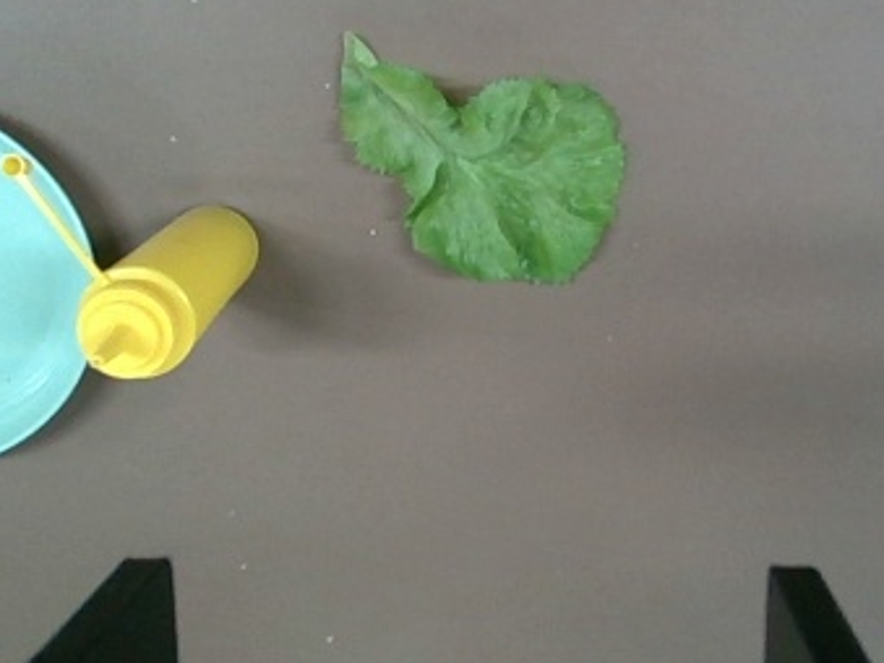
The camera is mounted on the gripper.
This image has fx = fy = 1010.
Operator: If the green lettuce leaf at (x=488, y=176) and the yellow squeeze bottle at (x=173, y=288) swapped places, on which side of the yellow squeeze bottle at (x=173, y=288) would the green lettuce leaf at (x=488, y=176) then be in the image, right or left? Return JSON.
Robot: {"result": "left"}
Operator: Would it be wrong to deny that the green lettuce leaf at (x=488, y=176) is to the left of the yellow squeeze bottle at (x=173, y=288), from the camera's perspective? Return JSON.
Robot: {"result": "no"}
